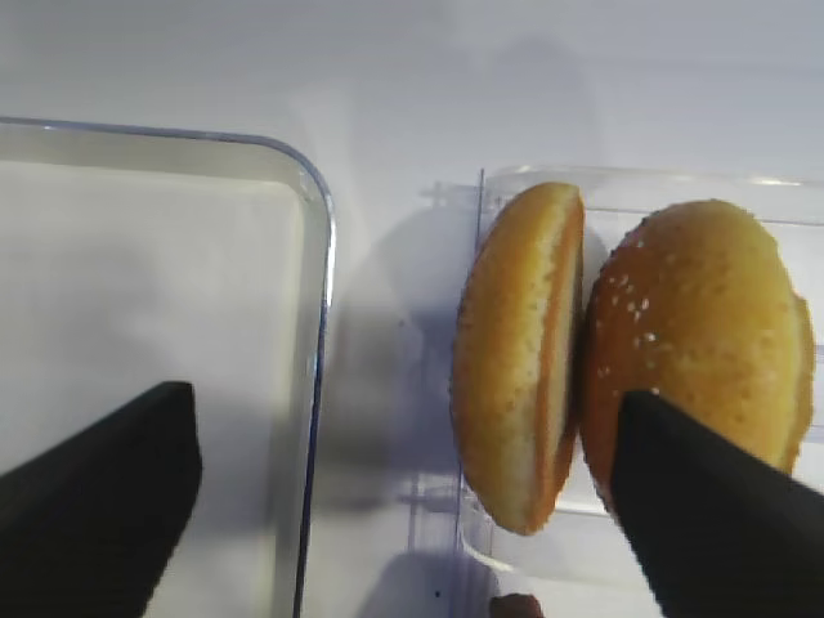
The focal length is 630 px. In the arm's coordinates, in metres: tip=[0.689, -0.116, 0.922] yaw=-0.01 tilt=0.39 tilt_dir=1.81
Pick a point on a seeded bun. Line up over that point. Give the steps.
Seeded bun: at (519, 312)
Spot straight below the gripper: (441, 356)
Offset right in the picture ≈ 0.022 m
Offset up in the picture ≈ 0.020 m
Picture right, in the arm's axes = (cos(yaw), sin(yaw)) = (cos(-0.01), sin(-0.01)) = (1.000, -0.010)
Picture up, in the arm's axes = (-sin(yaw), cos(yaw)) = (0.010, 1.000)
Move = offset right · picture right + offset up · picture up = 0.022 · (1.000, -0.010) + 0.020 · (0.010, 1.000) = (0.022, 0.020) m
New position = tip + move = (0.689, -0.116) + (0.022, 0.020) = (0.711, -0.096) m
Distance to move = √(0.022² + 0.020²) = 0.030 m
Lined up before the move (within 0.02 m)? 0.030 ≥ 0.02, so no
